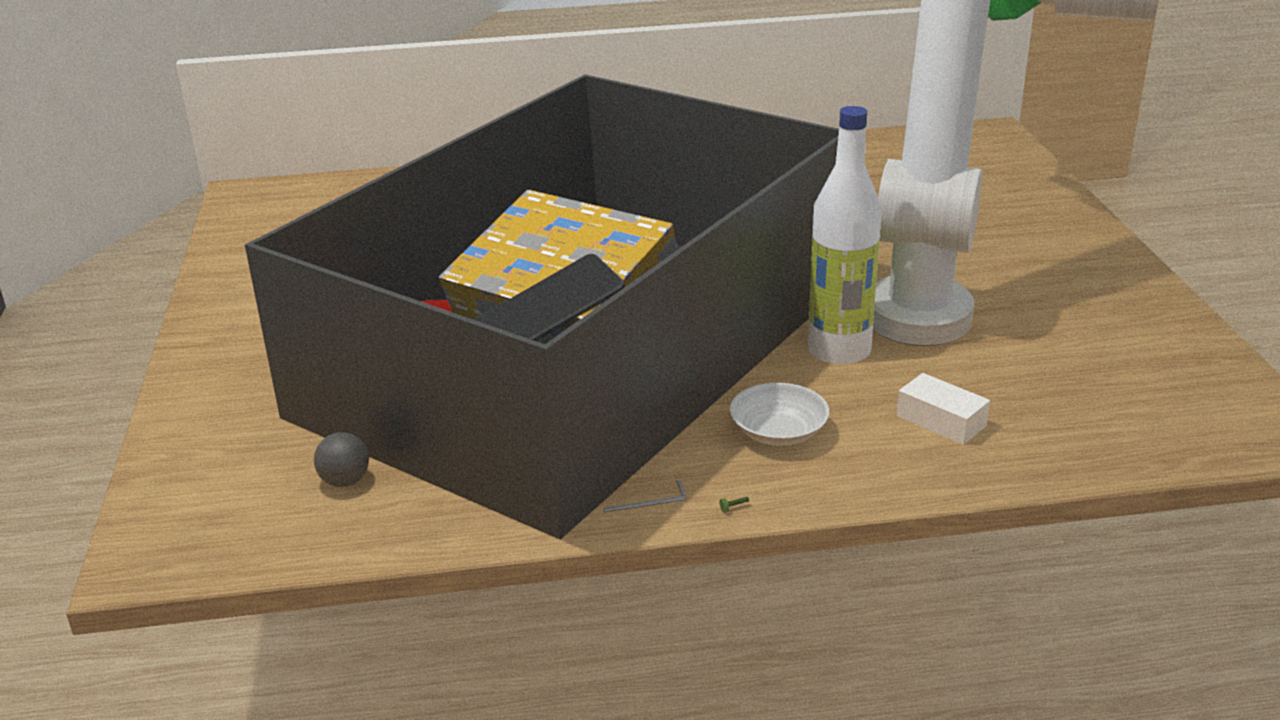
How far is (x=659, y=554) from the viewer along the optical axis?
4.293 feet

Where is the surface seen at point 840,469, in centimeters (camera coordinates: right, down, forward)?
(21.1, 11.5, 140.2)

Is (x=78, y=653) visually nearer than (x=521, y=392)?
No

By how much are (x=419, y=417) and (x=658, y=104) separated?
2.016ft

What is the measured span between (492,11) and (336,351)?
4.564 metres

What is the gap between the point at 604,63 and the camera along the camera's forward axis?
2077 mm

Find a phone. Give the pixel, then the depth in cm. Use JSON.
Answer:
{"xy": [556, 299], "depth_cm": 136.7}

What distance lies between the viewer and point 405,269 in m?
1.611

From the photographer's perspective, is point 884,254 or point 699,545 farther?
point 884,254

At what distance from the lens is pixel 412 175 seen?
1.574 meters

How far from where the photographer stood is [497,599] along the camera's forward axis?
2548mm

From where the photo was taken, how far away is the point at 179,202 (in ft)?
13.560

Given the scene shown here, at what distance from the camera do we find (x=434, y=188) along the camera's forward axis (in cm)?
161.3

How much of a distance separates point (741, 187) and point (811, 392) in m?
0.377

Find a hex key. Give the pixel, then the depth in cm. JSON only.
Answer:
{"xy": [651, 502], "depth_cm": 135.6}

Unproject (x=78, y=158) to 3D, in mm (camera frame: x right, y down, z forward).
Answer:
(-1567, -562, 3724)

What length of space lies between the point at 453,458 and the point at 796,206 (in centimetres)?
50.3

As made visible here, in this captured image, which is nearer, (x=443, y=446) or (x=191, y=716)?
(x=443, y=446)

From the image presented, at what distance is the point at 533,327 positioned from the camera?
1344 mm
